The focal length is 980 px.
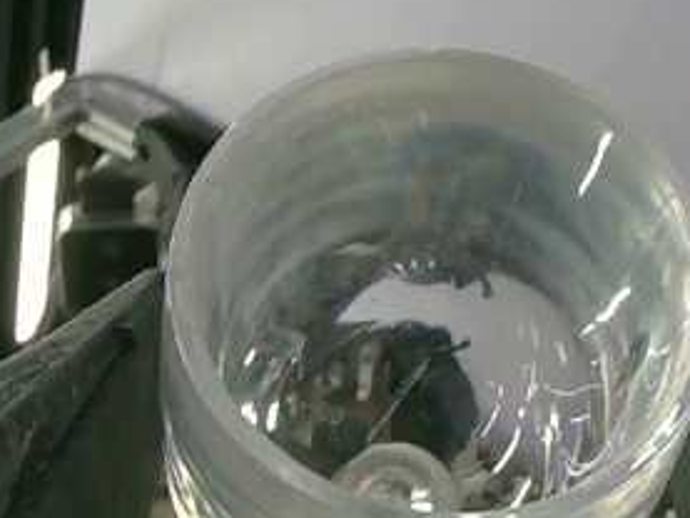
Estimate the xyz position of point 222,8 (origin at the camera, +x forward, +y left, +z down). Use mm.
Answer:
(832, 104, -214)

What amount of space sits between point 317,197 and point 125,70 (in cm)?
81.9

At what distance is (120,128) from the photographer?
3.002 ft

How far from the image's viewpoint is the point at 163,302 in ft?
0.431

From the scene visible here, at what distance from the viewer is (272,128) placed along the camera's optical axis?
0.136 m

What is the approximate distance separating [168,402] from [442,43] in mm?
664

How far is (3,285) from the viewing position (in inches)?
143.62

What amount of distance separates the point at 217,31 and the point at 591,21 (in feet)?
1.091

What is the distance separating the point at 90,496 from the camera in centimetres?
9.7

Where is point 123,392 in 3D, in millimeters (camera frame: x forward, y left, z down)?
(107, 23, 14)

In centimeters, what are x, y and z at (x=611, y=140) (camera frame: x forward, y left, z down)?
(13.1, -3.7, -1.6)

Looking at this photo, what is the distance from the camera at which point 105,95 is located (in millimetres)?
919

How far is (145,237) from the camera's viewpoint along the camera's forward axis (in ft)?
1.474

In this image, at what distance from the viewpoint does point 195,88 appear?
89.6 centimetres

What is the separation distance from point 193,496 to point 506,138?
0.066 meters

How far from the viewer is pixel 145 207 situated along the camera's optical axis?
0.428 meters
